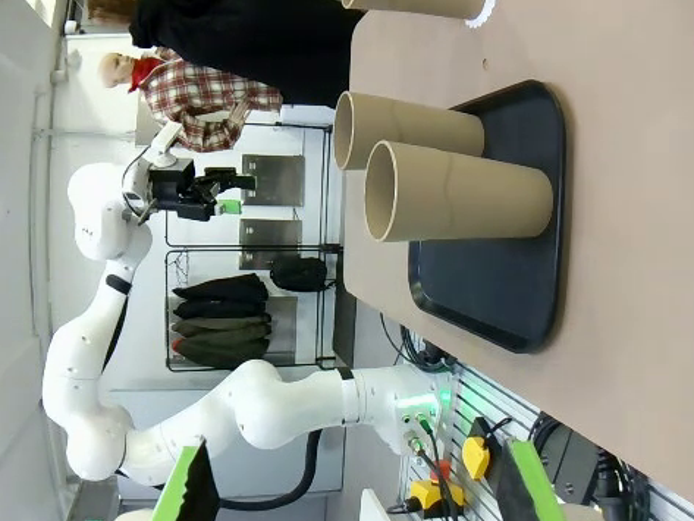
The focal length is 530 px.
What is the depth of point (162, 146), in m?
0.806
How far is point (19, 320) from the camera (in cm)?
343.9
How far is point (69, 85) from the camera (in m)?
3.828
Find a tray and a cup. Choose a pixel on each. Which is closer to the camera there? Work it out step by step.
Tray: pixel (492, 286), depth ≈ 56.4 cm
Cup: pixel (426, 194), depth ≈ 40.7 cm
Compare the depths: 40.7 < 56.4
Closer: cup
